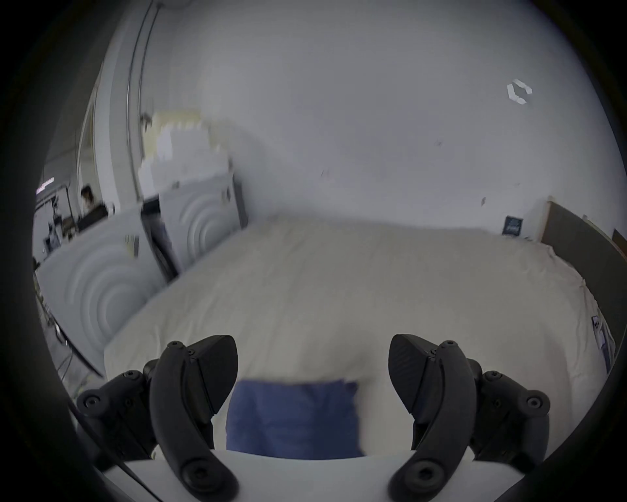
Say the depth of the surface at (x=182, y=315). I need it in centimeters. Its depth is about 46.1 cm.
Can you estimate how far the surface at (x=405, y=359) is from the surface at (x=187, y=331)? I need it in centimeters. It comes to 54.5 cm.
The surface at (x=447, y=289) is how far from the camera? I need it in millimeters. It's about 467 mm away.
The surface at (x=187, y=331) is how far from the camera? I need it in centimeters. I'd estimate 40.9 cm.
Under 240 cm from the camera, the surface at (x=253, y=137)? Yes
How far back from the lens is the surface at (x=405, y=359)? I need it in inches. Approximately 3.2 in.
